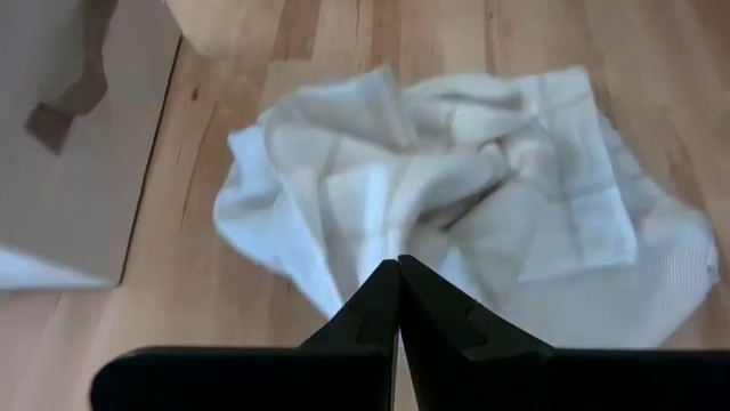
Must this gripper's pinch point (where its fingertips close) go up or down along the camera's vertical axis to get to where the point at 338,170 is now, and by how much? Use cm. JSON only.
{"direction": "up", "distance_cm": 4.1}

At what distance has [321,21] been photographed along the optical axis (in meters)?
0.395

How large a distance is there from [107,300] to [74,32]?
196 millimetres

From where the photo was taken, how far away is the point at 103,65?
28.2 centimetres

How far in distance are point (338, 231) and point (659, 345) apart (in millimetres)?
212

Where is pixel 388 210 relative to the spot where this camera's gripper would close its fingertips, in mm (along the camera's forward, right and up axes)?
(59, -1, 18)

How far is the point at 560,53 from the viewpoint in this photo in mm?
335

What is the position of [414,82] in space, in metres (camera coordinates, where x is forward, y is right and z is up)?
(0.341, 0.043, 0.117)

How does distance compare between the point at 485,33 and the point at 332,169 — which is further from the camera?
the point at 485,33

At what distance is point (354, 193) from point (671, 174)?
0.813ft

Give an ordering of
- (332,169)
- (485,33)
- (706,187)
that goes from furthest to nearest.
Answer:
(485,33) → (706,187) → (332,169)

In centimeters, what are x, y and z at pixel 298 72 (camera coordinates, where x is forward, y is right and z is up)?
(36.5, -6.9, 13.5)

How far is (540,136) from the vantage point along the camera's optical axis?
0.741 ft

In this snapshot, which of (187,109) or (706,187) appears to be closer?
(706,187)

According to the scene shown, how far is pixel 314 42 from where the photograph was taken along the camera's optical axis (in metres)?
0.380

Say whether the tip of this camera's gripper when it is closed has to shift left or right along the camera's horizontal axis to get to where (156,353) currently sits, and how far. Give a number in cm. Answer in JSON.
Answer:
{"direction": "left", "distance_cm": 2.9}

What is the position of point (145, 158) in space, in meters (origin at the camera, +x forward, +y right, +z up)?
(0.330, -0.200, 0.046)

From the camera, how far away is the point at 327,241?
0.612 feet

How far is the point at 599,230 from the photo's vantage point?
9.68 inches

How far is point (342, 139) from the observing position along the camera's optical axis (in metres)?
0.235

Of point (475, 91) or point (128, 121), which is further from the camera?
point (128, 121)

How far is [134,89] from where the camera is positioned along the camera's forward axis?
0.321 meters

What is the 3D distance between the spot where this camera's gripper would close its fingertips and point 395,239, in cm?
5.3

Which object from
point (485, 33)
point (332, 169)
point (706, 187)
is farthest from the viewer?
point (485, 33)

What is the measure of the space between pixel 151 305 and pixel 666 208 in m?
0.385

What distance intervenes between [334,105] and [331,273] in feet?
0.352

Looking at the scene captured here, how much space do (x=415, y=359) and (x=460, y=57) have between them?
327mm
